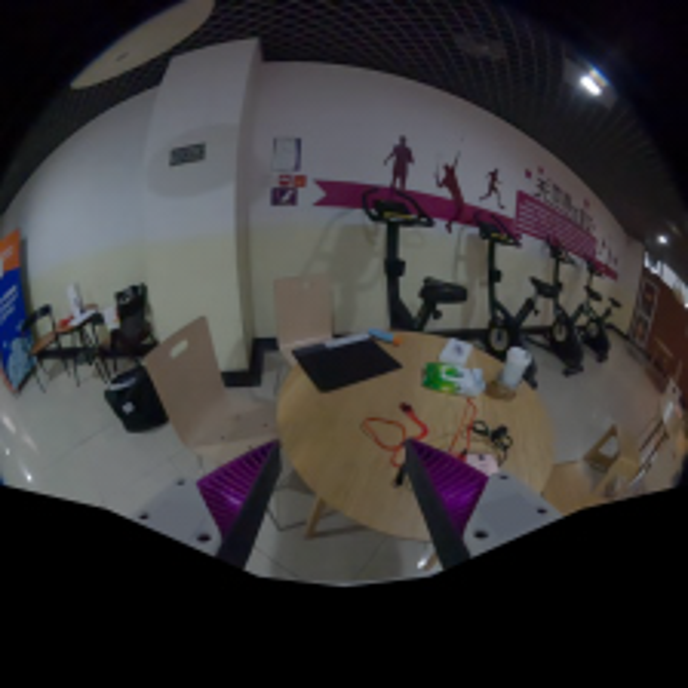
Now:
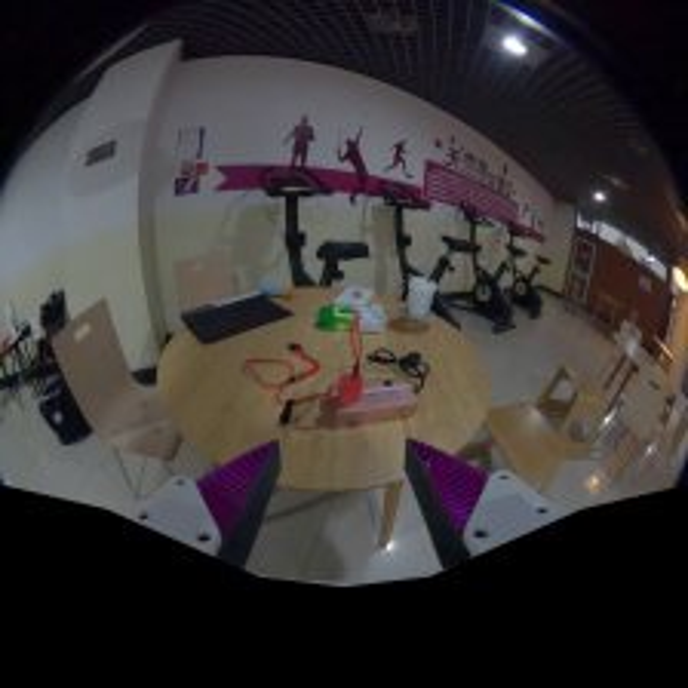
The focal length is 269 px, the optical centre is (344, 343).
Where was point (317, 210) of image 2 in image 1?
[415, 236]
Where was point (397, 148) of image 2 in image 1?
[492, 177]
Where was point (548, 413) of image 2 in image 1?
[593, 465]
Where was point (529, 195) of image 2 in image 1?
[606, 230]
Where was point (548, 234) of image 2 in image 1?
[620, 272]
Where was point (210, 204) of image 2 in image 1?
[308, 218]
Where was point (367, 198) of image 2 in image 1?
[462, 226]
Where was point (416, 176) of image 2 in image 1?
[508, 207]
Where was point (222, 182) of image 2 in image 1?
[321, 198]
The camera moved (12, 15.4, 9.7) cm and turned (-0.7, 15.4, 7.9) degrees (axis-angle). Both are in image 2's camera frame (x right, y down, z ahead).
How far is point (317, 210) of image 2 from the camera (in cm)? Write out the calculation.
Match in image 1: (415, 236)
Lens distortion: too large to triangulate
Depth by eye ≈ 219.7 cm
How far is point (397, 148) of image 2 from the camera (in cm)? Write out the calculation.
Match in image 1: (492, 177)
Lens distortion: too large to triangulate
Depth by eye ≈ 221.6 cm
